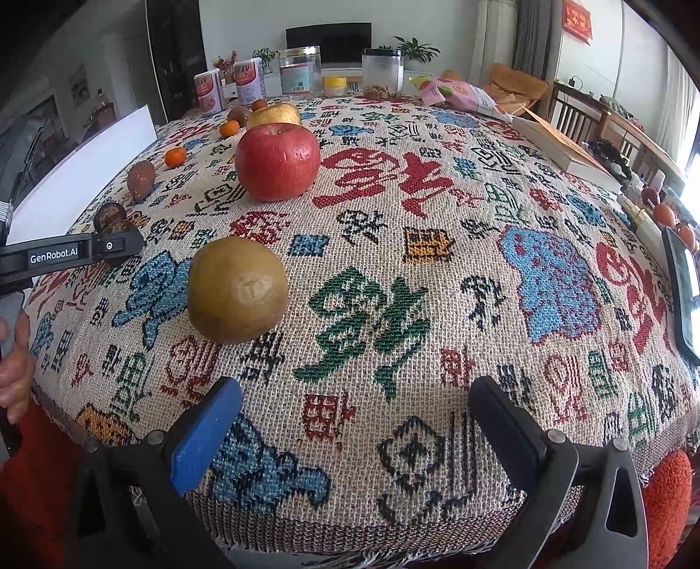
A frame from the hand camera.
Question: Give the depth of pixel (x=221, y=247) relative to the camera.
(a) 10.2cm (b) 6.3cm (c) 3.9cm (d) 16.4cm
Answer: a

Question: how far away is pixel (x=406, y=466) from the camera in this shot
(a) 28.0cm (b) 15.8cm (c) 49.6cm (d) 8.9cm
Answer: d

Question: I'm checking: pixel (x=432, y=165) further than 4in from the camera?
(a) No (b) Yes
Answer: b

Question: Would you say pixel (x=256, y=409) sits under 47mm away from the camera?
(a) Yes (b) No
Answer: b

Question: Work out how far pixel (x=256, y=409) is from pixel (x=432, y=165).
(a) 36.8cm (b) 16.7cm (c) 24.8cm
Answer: c

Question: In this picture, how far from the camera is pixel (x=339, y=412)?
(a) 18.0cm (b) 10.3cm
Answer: b

